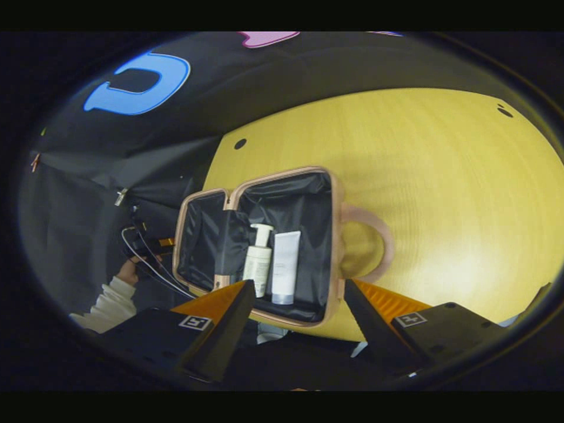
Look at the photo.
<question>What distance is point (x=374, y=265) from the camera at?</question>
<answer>24.3 centimeters</answer>
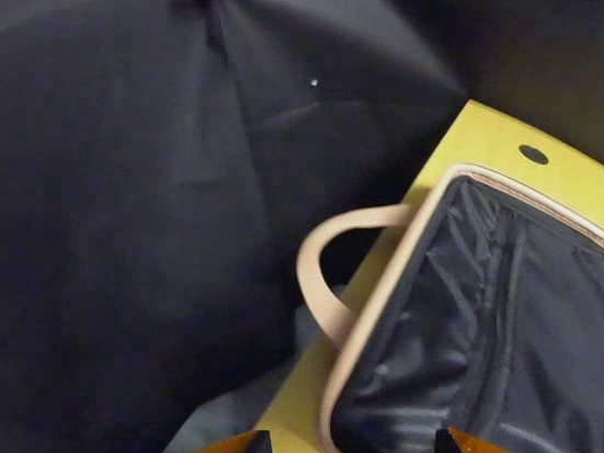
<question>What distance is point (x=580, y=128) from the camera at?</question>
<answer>47.5 centimeters</answer>
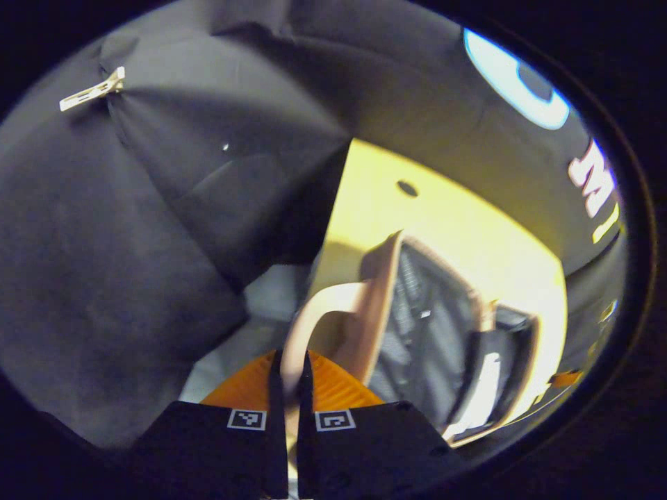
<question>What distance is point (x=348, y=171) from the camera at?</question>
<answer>44.3 centimeters</answer>
